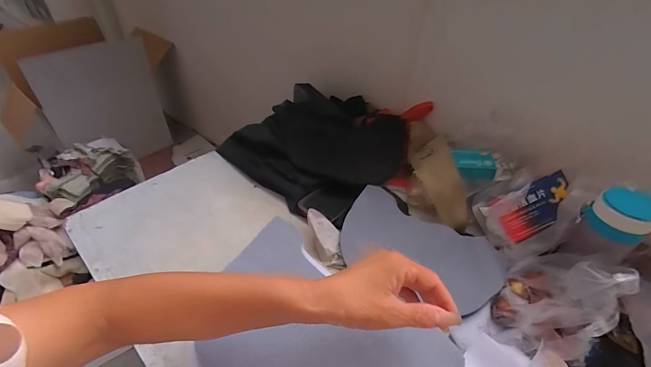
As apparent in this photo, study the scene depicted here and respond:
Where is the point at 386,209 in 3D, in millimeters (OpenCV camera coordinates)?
(115, 49, 597)

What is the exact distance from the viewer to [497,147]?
0.60m

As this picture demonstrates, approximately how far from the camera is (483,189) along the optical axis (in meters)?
0.58

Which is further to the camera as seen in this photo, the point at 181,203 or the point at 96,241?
the point at 181,203

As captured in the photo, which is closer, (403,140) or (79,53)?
(403,140)

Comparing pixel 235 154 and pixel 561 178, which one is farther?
pixel 235 154

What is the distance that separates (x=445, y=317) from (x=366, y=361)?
4.31 inches

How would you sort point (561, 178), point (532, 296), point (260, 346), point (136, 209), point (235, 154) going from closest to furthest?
point (260, 346) → point (532, 296) → point (561, 178) → point (136, 209) → point (235, 154)

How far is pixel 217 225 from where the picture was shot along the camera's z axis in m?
0.62

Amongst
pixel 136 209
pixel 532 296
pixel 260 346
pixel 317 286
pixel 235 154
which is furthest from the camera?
pixel 235 154

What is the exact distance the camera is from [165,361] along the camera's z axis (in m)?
0.41

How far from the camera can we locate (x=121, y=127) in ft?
4.93

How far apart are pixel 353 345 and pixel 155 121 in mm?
1530

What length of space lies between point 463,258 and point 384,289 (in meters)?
0.30

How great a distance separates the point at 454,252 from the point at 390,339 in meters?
0.22

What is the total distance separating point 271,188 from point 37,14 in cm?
161.7

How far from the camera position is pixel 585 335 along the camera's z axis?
0.37 metres

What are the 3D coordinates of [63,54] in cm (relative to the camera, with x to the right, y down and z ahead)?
(-100.1, -49.4, 121.4)

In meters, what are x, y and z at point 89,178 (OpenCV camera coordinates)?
(-0.766, -0.015, 1.029)

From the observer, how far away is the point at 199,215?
62.8 cm

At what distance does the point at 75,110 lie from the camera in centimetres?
144.2

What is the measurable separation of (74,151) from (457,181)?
1.18m

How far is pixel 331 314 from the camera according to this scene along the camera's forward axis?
251 millimetres
